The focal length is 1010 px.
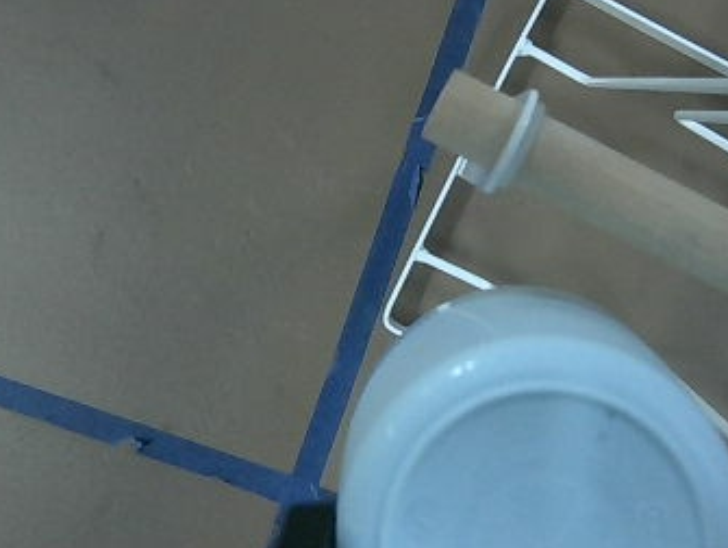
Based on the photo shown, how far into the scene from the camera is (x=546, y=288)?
34.5 centimetres

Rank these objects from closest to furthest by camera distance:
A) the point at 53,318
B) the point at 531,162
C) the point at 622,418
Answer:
the point at 622,418 < the point at 531,162 < the point at 53,318

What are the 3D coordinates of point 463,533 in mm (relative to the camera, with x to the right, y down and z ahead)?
(14, 37, 147)

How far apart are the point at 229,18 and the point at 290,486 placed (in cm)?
16.2

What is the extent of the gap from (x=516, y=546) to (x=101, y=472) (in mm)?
244

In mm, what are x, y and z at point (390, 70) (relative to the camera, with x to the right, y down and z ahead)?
(9, -70, 343)

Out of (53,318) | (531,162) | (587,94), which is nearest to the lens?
(531,162)

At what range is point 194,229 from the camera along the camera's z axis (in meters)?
0.353

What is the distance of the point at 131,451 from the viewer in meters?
0.362

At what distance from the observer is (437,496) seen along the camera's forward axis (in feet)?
0.480

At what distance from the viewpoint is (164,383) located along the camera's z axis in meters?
0.359

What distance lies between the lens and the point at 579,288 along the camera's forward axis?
344mm

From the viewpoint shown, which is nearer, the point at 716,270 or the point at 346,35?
the point at 716,270

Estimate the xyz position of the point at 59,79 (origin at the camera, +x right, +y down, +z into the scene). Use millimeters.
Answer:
(-103, -67, 351)

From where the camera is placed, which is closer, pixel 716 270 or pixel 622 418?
pixel 622 418

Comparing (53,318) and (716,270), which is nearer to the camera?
(716,270)

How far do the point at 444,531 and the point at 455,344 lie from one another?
26mm

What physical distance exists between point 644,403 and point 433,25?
0.731 feet

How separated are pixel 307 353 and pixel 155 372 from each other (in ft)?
0.171

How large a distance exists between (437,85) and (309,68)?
1.74 inches

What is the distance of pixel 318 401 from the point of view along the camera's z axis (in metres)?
0.356

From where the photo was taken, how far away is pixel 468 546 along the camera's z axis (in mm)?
148

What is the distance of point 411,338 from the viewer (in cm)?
16.4
